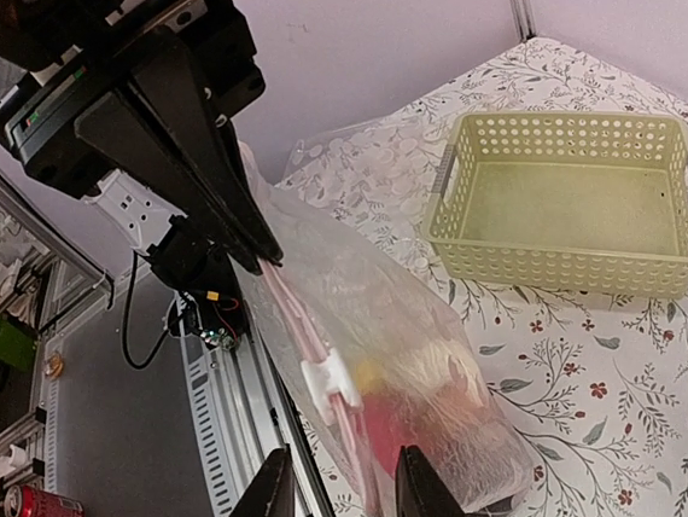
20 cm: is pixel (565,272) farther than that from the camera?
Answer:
Yes
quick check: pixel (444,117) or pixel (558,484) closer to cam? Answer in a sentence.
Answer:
Comparing pixel (444,117) and pixel (558,484), the smaller distance from the camera belongs to pixel (558,484).
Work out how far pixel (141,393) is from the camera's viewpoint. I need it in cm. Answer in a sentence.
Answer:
The distance from the camera to pixel (141,393) comes out to 54.7 cm.
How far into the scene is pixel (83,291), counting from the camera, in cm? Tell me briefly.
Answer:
Measured from the camera, pixel (83,291) is 80.5 cm away.
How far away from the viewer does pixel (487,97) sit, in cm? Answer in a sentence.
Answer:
The estimated depth of pixel (487,97) from the camera is 62.7 cm.
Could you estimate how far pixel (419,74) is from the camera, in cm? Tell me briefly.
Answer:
Pixel (419,74) is at a depth of 73.4 cm.
